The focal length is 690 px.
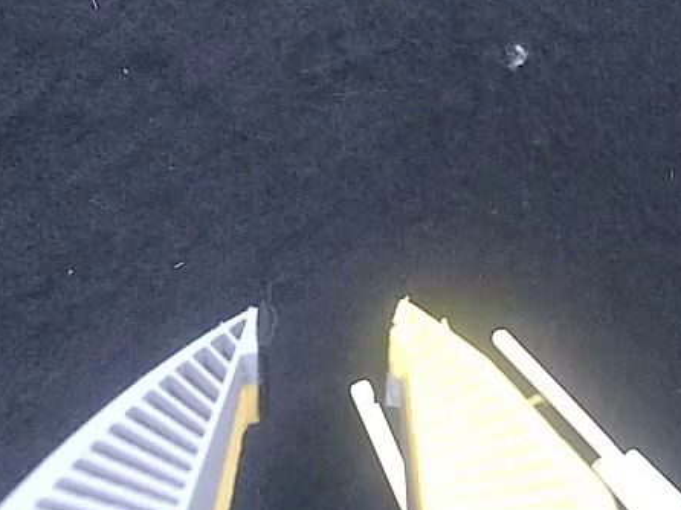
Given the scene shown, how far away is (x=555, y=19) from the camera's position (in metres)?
0.24

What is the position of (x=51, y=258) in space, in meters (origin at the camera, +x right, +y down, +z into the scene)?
(-0.072, 0.001, 0.174)

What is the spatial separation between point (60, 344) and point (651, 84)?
0.21m

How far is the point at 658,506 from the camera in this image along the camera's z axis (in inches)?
8.06

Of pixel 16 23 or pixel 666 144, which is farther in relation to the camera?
pixel 666 144

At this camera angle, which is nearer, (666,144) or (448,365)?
(448,365)

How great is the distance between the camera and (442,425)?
0.10 meters

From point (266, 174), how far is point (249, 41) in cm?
4.2

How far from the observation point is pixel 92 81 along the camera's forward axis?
0.617 feet

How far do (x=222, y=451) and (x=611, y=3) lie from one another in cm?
21.9

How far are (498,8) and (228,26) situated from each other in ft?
0.31

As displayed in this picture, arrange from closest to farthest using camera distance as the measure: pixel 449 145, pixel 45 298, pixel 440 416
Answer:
pixel 440 416
pixel 45 298
pixel 449 145

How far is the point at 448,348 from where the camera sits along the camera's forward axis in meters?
0.12

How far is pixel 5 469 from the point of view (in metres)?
0.16

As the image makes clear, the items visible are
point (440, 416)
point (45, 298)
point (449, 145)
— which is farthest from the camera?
point (449, 145)

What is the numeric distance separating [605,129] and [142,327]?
16.3 centimetres

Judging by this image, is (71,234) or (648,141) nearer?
(71,234)

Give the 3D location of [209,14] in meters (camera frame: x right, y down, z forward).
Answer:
(-0.038, -0.071, 0.203)

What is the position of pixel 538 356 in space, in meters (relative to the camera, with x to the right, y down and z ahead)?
(0.058, 0.030, 0.206)

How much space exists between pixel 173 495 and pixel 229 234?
4.10 inches

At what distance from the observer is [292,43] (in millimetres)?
208

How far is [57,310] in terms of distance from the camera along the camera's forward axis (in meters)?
0.17

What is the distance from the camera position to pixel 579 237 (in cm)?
22.1
